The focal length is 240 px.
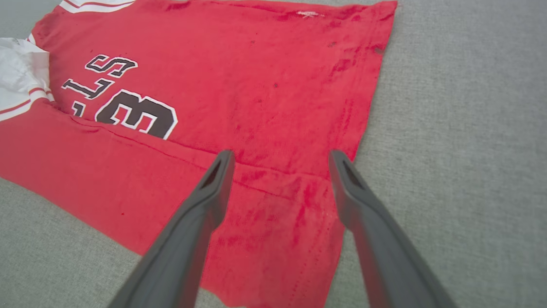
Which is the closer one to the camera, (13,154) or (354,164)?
(354,164)

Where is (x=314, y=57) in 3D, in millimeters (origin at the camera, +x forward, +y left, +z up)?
(197, -35, 82)

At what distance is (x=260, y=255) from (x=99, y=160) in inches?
6.06

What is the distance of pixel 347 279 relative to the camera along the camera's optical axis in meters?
0.132

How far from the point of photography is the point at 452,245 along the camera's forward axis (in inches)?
5.05

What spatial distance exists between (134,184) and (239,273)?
104 millimetres

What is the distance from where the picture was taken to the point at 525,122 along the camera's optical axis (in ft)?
0.481

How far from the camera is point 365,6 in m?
0.214

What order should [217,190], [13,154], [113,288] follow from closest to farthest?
[217,190]
[113,288]
[13,154]

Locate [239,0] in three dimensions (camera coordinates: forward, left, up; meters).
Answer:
(0.255, 0.037, 0.170)

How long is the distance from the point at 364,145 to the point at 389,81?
0.059 m

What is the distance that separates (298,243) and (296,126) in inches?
3.10

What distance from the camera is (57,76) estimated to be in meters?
0.260

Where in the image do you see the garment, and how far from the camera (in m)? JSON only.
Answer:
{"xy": [260, 68], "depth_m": 0.203}

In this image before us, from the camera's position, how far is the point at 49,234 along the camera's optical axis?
0.183 m

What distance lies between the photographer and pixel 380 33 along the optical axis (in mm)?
193

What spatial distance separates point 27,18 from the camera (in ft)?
1.225

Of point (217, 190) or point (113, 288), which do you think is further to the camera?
point (113, 288)
